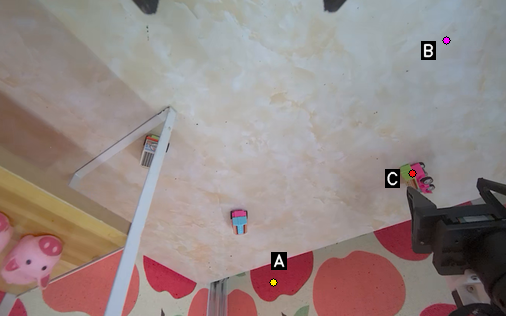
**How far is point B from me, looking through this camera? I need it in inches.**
10.8 inches.

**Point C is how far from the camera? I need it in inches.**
15.6 inches.

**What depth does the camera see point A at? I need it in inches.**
26.3 inches.

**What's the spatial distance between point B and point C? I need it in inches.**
7.4 inches.

